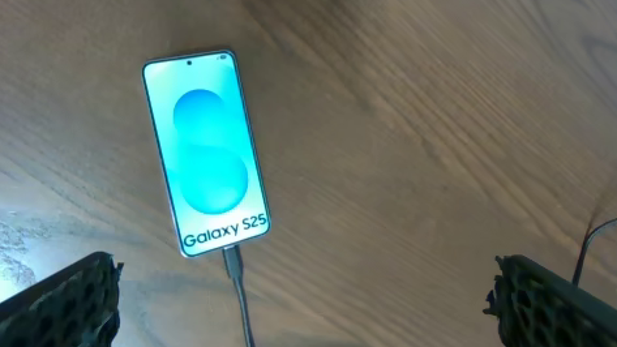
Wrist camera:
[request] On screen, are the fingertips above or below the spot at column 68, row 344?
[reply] above
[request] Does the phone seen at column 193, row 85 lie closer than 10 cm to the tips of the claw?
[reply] nope
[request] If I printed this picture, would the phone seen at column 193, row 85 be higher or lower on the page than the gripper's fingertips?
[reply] higher
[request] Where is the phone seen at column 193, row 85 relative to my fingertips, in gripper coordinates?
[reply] 8.3 cm left, 3.5 cm down, 22.3 cm forward
